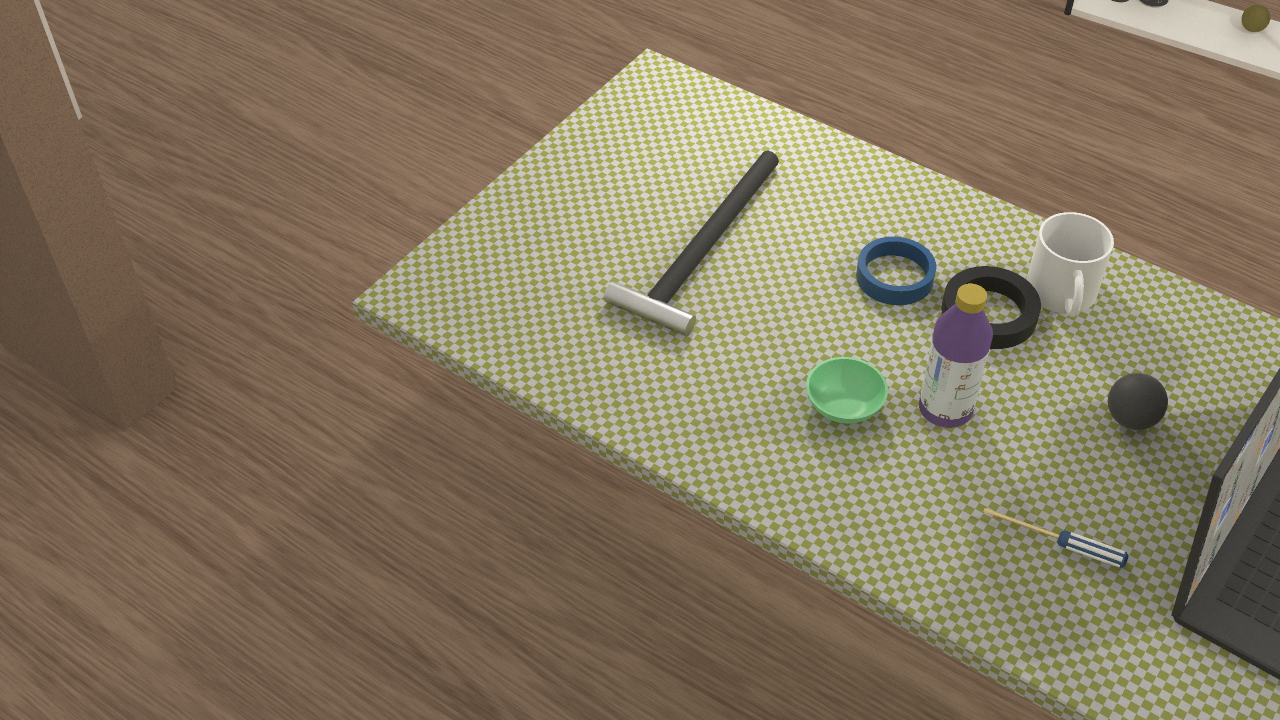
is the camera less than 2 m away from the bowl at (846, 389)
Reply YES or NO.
YES
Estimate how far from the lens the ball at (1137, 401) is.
about 1.57 m
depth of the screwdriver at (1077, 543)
about 1.50 m
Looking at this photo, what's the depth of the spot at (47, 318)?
about 2.32 m
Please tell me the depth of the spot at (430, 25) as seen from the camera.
about 3.17 m
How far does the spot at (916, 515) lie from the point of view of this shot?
about 1.54 m
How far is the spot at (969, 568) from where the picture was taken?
about 1.50 m
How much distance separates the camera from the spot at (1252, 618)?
about 1.44 m
